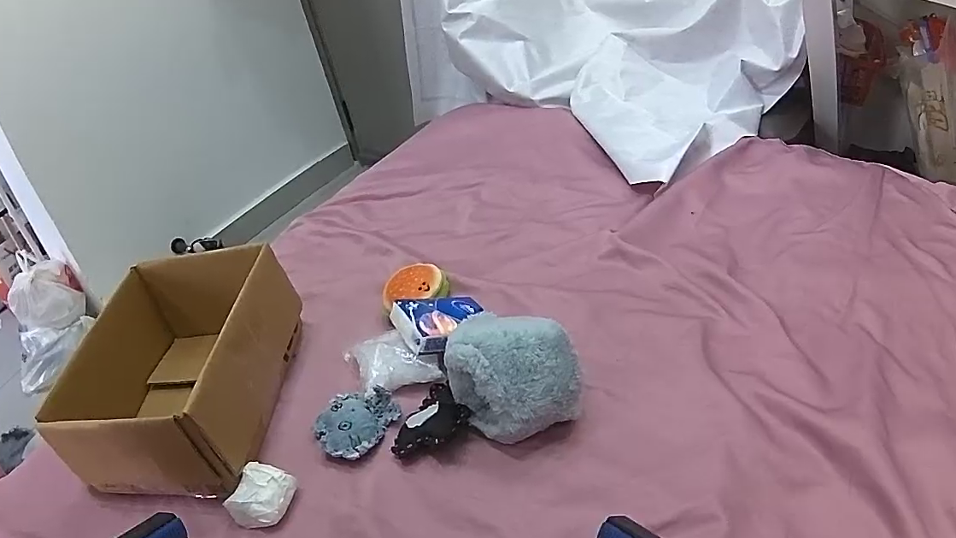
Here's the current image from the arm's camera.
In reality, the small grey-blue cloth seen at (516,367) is eighty-seven millimetres wide.
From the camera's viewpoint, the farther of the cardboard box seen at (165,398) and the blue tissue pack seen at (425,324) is the cardboard box.
